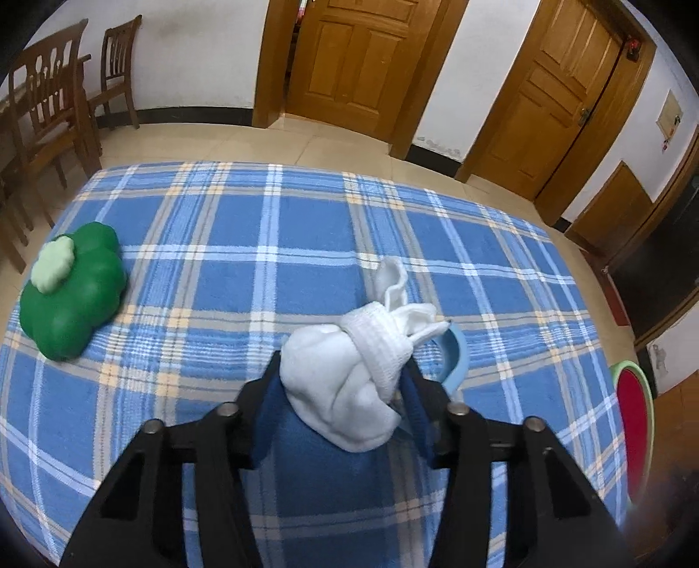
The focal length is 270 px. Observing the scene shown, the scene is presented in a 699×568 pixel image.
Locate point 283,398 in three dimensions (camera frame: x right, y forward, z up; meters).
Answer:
(-0.029, 0.114, -0.051)

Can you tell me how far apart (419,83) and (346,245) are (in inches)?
58.38

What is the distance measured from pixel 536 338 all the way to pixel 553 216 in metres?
2.133

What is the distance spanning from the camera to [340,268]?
16.8 centimetres

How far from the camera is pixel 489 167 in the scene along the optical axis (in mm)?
1632

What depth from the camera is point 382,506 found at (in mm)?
94

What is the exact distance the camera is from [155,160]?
3.499 ft

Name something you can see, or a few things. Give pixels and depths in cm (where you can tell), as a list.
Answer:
- blue plaid tablecloth [227,227]: 16.8 cm
- white balled sock [353,375]: 9.6 cm
- light blue ring [456,354]

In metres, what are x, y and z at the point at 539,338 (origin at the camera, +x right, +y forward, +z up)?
(0.156, 0.174, -0.040)

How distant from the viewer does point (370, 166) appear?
136.3cm

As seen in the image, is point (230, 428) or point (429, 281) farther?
point (429, 281)

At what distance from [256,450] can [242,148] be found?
4.977 feet

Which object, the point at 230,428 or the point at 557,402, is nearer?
the point at 230,428

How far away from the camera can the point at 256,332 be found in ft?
0.433

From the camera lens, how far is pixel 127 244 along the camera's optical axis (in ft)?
0.459

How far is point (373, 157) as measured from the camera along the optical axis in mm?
1435

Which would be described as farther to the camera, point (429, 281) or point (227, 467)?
point (429, 281)

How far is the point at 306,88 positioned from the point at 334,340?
6.309 ft
